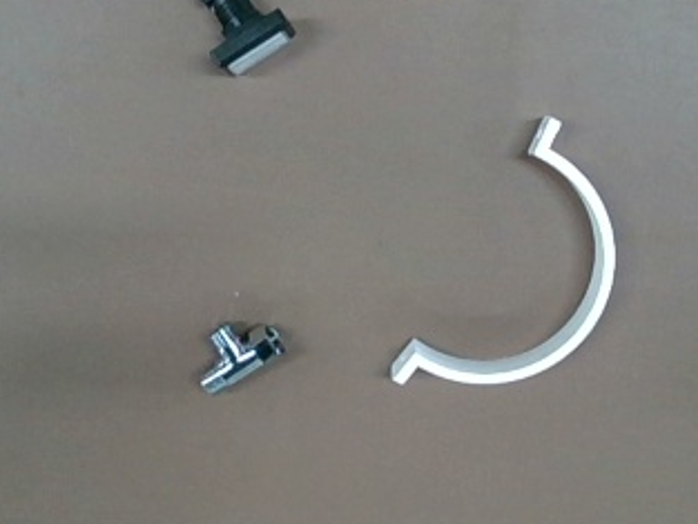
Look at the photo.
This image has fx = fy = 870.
Depth to the point at <467, 146>, please. (in meters) 0.547 metres.
How far from the camera would you say the white curved strip @ <592, 302> is (meters)? 0.551 metres.
How far is it from the point at <473, 175> over to the small metal fitting @ <239, 355> (meters)? 0.189 metres.
Estimate the distance between the camera and the point at <177, 311>. (in meters) 0.571 metres.
